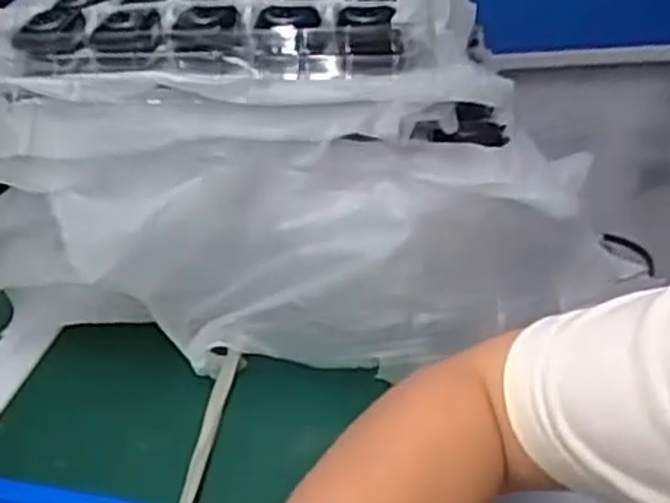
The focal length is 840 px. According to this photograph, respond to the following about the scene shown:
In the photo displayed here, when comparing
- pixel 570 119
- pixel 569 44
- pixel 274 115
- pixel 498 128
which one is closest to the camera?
pixel 274 115

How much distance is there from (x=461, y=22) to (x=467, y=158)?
9.2cm

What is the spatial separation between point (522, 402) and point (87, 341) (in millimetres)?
297

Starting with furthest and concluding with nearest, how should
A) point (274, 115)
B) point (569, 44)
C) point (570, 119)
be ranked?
point (570, 119)
point (569, 44)
point (274, 115)

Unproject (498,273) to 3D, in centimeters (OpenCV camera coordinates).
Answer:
(9.5, 1.3, 50.2)

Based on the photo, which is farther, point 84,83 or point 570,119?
point 570,119

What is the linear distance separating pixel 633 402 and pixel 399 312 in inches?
7.27

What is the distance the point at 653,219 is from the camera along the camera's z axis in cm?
131.3

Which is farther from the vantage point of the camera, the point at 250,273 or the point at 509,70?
the point at 509,70

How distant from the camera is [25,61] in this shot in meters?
0.48

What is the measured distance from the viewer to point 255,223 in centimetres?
49.7

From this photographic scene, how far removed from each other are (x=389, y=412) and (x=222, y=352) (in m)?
0.17

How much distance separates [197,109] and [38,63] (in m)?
0.10

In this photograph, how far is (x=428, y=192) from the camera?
48.4cm

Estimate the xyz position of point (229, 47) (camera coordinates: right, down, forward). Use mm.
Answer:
(-59, -113, 463)

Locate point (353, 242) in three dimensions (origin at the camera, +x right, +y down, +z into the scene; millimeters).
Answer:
(10, -5, 478)

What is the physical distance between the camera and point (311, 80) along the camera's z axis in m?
0.46

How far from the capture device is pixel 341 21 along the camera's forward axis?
46.4 centimetres

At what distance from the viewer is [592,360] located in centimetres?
32.9

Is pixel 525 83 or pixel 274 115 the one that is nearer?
pixel 274 115

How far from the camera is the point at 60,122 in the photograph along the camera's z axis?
478 mm

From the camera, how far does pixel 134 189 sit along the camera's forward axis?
48.6 cm

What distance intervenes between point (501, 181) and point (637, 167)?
0.87 meters
